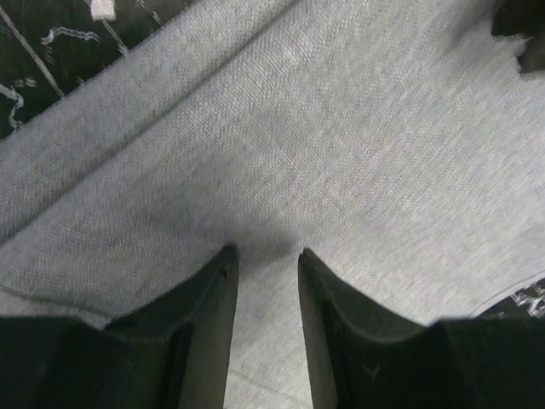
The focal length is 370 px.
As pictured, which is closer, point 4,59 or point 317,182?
point 4,59

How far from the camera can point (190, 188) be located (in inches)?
4.99

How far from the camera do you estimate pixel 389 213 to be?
16.6 cm

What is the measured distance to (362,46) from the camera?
0.128 metres

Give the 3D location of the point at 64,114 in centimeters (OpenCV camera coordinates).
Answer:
(-5.9, -2.5, 10.3)

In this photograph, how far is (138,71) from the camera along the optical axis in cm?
10.6

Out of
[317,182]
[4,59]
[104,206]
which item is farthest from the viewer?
[317,182]

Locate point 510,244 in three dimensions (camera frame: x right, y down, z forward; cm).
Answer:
(14.1, 2.4, 21.6)

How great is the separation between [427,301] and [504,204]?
2.75 inches

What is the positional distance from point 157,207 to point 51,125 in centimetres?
4.0

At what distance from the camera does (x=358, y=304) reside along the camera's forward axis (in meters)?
0.086

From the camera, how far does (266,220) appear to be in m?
0.145

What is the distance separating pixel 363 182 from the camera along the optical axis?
15.3 cm

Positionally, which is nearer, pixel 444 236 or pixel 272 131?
pixel 272 131

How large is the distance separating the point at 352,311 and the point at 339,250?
0.089 meters

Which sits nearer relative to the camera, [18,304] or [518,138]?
[18,304]

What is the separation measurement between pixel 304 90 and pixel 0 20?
0.087m

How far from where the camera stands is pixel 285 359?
0.193 metres

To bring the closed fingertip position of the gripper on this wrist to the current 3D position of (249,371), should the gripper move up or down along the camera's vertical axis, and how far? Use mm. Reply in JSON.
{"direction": "down", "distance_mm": 66}

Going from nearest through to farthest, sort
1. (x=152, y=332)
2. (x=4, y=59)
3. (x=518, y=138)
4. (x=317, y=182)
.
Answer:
(x=152, y=332) < (x=4, y=59) < (x=317, y=182) < (x=518, y=138)

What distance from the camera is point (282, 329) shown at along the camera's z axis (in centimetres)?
18.2

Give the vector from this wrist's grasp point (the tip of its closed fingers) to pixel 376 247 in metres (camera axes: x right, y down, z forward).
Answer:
(0.053, 0.001, 0.027)

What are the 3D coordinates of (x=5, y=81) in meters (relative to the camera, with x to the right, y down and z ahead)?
(-0.070, -0.032, 0.096)

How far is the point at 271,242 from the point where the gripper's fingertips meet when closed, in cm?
0.5

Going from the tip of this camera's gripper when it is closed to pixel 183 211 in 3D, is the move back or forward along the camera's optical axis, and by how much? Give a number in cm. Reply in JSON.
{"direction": "back", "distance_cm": 1.9}

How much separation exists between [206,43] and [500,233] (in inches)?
7.40

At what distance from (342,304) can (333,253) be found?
84 mm
